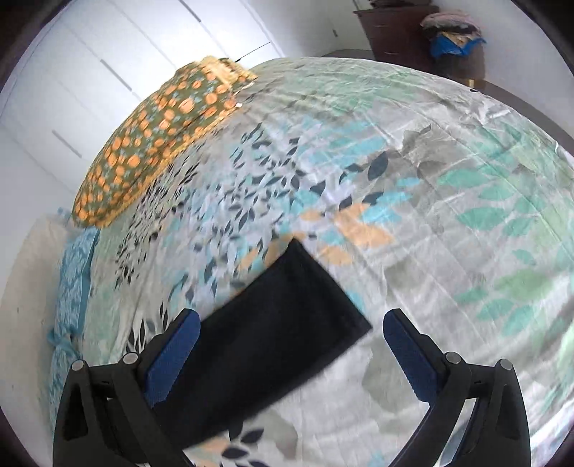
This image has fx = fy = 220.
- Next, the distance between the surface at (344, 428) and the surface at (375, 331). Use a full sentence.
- The surface at (375, 331) lies at a distance from the surface at (344, 428) of about 0.099 meters.
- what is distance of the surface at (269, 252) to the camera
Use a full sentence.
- The distance between the lens and the surface at (269, 252) is 0.278 meters.
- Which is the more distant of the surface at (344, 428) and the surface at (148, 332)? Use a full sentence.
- Looking at the surface at (344, 428) and the surface at (148, 332), the one further back is the surface at (148, 332).
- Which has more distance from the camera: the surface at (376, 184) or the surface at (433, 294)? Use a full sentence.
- From the camera's viewpoint, the farther of the surface at (433, 294) and the surface at (376, 184) is the surface at (376, 184).
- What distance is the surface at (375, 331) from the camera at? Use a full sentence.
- The image puts the surface at (375, 331) at a depth of 0.180 meters.
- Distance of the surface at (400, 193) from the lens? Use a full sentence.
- The surface at (400, 193) has a depth from the camera of 0.225 meters.
